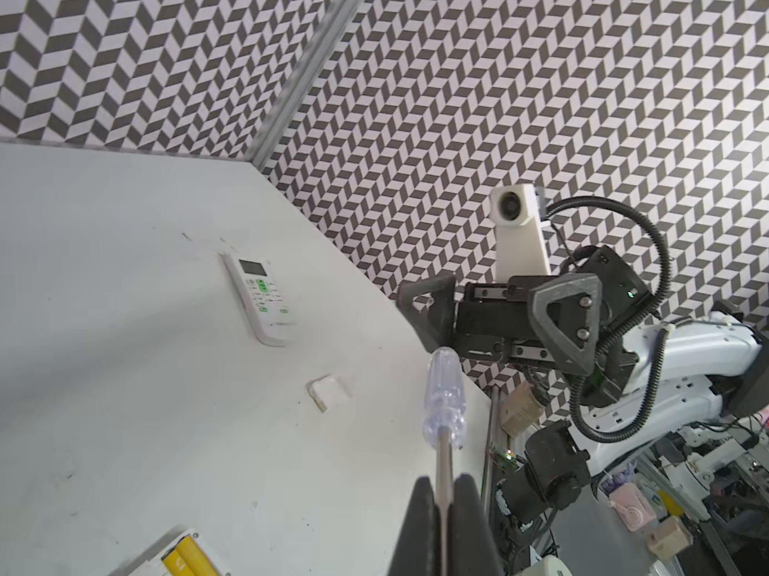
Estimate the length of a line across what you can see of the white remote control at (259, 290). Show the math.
Physical size ~ 13.5 cm
Edge pixels: (246, 259), (283, 346)
Apparent size = sqrt((283 - 246)**2 + (346 - 259)**2) = 95 px
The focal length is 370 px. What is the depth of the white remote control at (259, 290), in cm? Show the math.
Depth = focal length * physical size / apparent size = 370 * 13.5 / 95 = 52.6 cm
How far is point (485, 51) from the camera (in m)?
0.700
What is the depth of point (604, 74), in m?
0.670
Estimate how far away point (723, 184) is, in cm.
68.1
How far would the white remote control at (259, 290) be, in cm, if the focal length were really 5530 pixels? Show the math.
Depth = focal length * physical size / apparent size = 5530 * 13.5 / 95 = 785.8 cm
